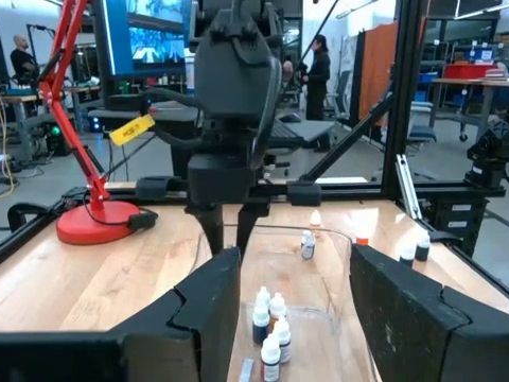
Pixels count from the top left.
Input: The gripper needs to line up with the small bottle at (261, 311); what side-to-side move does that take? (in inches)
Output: 0.4 inches to the left
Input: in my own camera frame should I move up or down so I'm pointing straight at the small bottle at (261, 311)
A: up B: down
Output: B
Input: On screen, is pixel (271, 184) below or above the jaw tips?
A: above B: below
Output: A
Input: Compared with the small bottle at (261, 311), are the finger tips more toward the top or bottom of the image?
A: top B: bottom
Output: A
